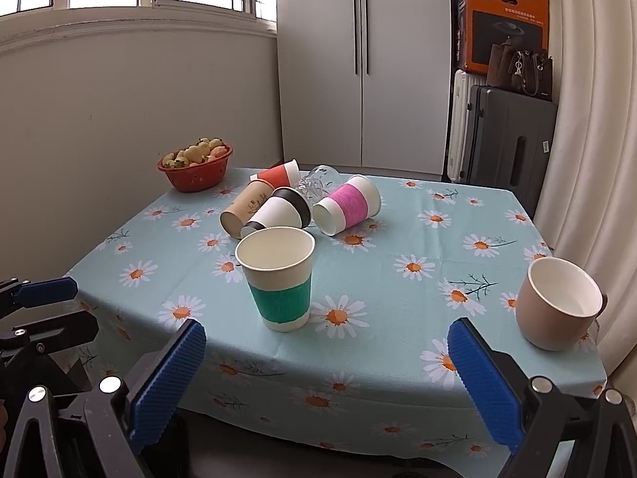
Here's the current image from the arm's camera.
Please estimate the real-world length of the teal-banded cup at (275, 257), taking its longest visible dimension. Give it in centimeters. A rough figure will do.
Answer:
I make the teal-banded cup at (275, 257) about 10cm.
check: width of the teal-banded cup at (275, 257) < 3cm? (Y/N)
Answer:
N
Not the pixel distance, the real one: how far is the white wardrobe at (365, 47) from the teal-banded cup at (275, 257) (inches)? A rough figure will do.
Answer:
Somewhere around 62in.
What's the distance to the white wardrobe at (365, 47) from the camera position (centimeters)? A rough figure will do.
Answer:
Maybe 140cm.
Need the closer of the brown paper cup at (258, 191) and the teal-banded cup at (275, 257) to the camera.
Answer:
Going with the teal-banded cup.
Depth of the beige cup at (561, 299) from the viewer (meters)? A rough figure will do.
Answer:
It's roughly 0.27m from the lens.
